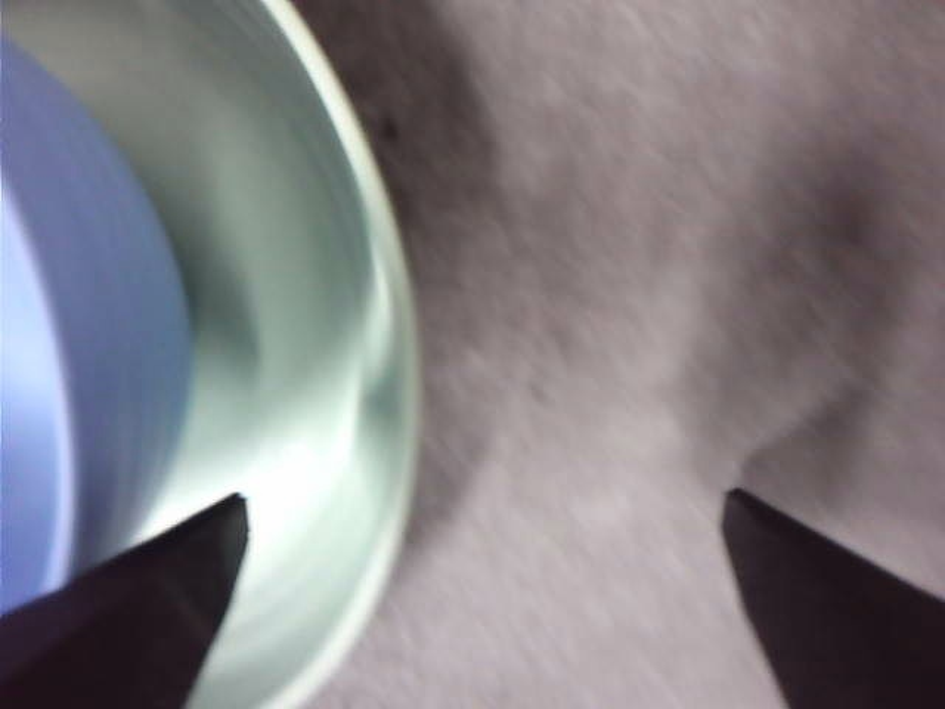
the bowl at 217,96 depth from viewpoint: 14.1 centimetres.
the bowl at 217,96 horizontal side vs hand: Left.
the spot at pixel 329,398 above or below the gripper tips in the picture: Above.
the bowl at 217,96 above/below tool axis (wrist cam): Up by 7.1 centimetres.
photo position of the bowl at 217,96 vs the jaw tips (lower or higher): Higher.
